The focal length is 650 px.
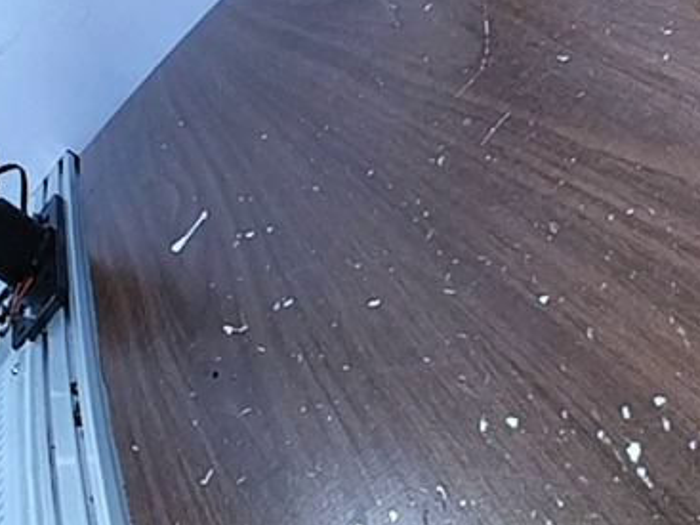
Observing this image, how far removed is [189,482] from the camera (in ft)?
0.865

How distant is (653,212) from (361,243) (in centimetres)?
12.5

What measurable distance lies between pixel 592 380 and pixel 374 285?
0.340 feet

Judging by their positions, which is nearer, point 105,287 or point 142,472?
point 142,472

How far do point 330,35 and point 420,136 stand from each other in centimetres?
16.1

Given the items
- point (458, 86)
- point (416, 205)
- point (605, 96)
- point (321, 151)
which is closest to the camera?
point (605, 96)

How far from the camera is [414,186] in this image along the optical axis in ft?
0.901

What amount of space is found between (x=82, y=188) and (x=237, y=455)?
427mm

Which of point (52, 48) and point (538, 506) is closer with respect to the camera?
point (538, 506)

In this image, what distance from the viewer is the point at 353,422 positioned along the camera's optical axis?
8.89 inches

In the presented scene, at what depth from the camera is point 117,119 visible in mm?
638

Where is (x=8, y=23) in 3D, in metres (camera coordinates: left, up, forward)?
(0.367, 0.256, 0.600)

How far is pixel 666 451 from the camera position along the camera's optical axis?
0.497 feet

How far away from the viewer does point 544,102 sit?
0.252 m

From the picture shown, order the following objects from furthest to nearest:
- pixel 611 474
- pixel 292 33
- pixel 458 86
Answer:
pixel 292 33 > pixel 458 86 > pixel 611 474

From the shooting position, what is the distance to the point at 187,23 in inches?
26.37

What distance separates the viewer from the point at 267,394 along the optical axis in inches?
10.33

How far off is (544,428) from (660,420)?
35 millimetres

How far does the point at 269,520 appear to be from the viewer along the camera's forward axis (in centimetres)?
22.4

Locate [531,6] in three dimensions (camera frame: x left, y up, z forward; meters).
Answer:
(-0.089, 0.125, 0.292)

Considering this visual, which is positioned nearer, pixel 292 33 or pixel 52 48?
pixel 292 33

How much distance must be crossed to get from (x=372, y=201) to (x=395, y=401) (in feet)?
0.334

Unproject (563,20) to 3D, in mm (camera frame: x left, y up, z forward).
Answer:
(-98, 111, 272)
